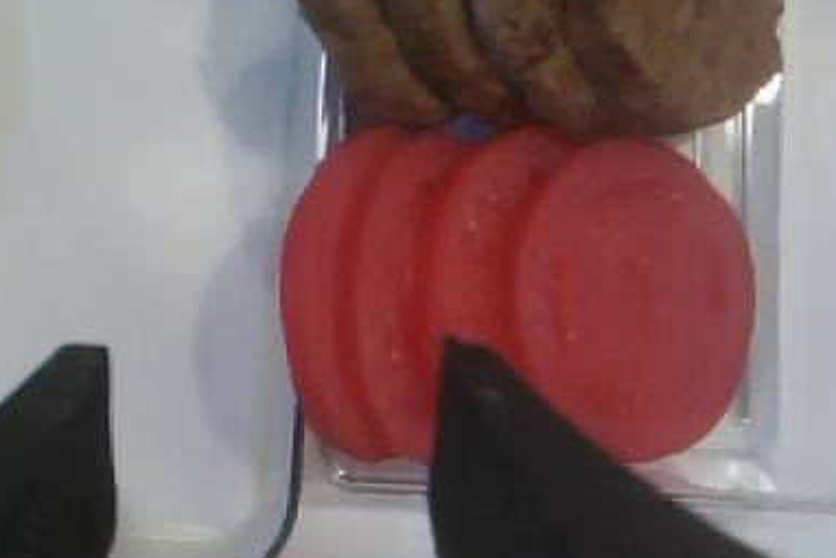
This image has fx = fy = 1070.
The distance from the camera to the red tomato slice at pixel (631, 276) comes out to 0.269 metres.
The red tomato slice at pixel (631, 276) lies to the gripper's right.
